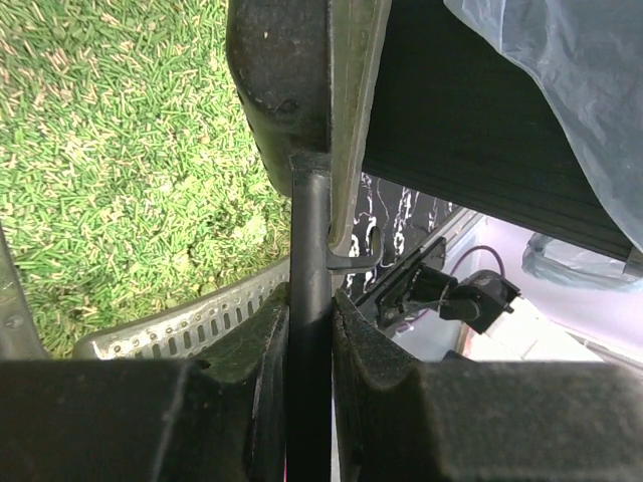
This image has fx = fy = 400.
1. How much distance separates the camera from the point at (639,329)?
71.0 centimeters
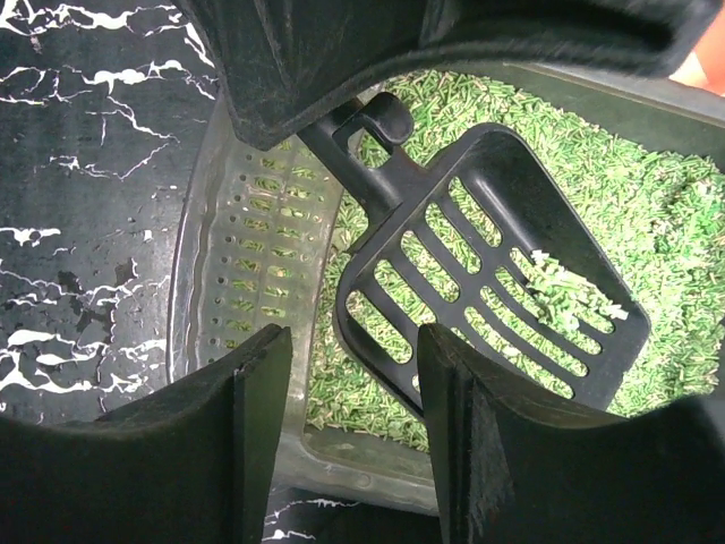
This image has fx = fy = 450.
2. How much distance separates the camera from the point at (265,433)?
12.2 centimeters
